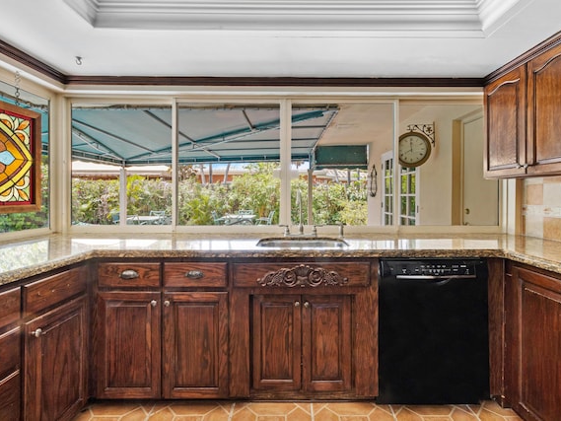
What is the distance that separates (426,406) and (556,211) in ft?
4.70

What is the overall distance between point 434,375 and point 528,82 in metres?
1.72

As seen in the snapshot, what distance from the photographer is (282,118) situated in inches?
107

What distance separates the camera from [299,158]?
2.74m

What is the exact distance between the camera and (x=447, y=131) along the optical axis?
2800 millimetres

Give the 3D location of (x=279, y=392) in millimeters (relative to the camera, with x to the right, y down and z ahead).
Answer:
(-4, 1009, 2030)

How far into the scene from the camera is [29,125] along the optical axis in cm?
243

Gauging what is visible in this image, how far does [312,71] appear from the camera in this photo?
2.41m

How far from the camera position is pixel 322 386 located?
79.4 inches

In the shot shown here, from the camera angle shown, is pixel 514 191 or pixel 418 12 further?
pixel 514 191

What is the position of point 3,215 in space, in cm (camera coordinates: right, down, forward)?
(-168, 3, 227)

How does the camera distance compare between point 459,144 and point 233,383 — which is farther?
point 459,144

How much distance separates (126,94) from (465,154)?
2581mm

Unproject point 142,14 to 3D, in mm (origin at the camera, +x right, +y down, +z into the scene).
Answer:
(-676, -963, 1821)

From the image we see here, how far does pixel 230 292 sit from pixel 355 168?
143cm

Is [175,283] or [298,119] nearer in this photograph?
[175,283]

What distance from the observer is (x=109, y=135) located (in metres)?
2.81

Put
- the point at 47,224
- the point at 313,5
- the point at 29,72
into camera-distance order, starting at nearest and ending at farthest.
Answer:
the point at 313,5 → the point at 29,72 → the point at 47,224

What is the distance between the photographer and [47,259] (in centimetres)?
171

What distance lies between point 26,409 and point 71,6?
1.75m

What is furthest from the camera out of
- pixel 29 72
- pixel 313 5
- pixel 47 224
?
pixel 47 224

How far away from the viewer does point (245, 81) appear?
253cm

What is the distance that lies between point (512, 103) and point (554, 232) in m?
0.85
